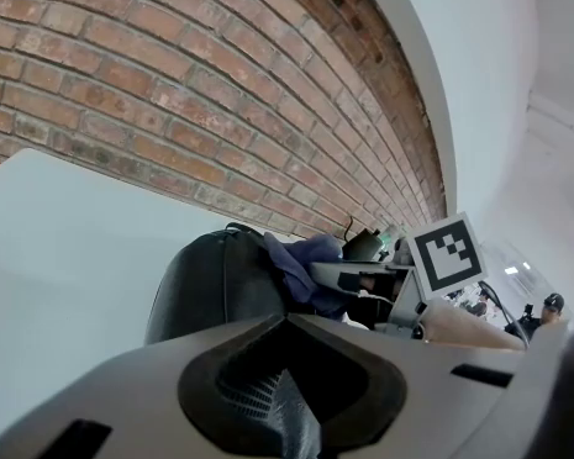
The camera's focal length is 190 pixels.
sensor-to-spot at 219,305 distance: 0.154m
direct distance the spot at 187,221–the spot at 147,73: 0.328m
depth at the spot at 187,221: 0.405m
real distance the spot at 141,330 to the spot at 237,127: 0.425m
